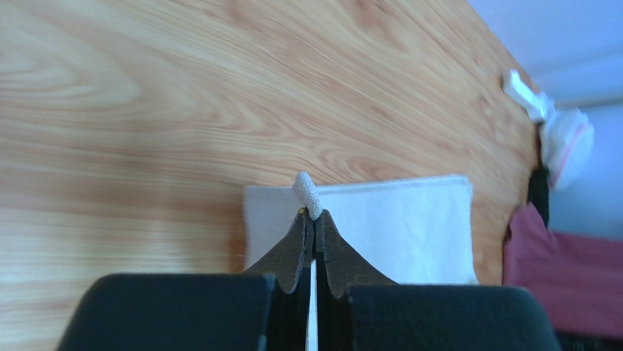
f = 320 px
**What's the camera's distance to point x=168, y=23 (millimetres)?**
209

**Find the depth of point x=226, y=63. I need it in millimetres.**
235

**From this vantage point, how far off is point x=538, y=264 (millimetres)?**
563

